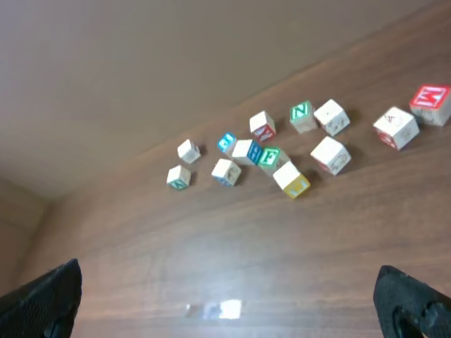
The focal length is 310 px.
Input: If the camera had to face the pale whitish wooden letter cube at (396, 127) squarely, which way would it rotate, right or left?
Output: right
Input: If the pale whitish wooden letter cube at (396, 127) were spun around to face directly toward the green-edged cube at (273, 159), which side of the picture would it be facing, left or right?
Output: left
